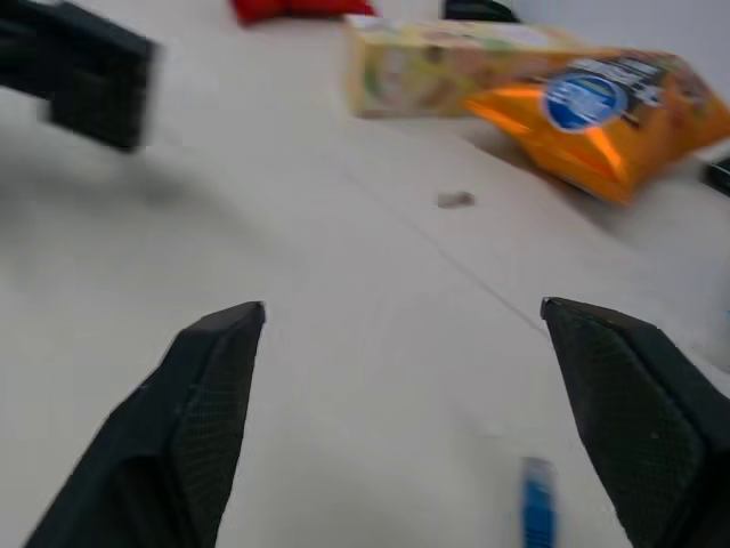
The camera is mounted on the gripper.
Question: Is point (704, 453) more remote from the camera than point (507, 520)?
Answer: no

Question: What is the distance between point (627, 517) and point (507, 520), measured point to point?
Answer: 110 millimetres

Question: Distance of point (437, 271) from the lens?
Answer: 272 millimetres

